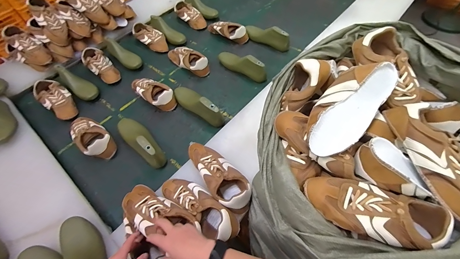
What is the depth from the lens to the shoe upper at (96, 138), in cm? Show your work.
Opposite edges: (73, 120), (111, 158)
True span across the line of sight: about 19.3 cm
Apparent span = sqrt((111 - 73)^2 + (158 - 120)^2) = 54 px
Focal length: about 220 px
Depth = focal length * true span / apparent span = 220 * 19.3 / 54 = 78.6 cm
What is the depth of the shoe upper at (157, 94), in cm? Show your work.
Opposite edges: (133, 80), (177, 104)
True span across the line of sight: about 20.7 cm
Apparent span = sqrt((177 - 133)^2 + (104 - 80)^2) = 50 px
Depth = focal length * true span / apparent span = 220 * 20.7 / 50 = 91.1 cm
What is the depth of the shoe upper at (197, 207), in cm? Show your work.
Opposite edges: (169, 179), (232, 237)
True span across the line of sight: about 22.7 cm
Apparent span = sqrt((232 - 169)^2 + (237 - 179)^2) = 86 px
Depth = focal length * true span / apparent span = 220 * 22.7 / 86 = 58.1 cm
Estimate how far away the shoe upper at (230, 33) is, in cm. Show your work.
Opposite edges: (209, 24), (248, 40)
True span across the line of sight: about 21.8 cm
Apparent span = sqrt((248 - 209)^2 + (40 - 24)^2) = 42 px
Depth = focal length * true span / apparent span = 220 * 21.8 / 42 = 114.2 cm
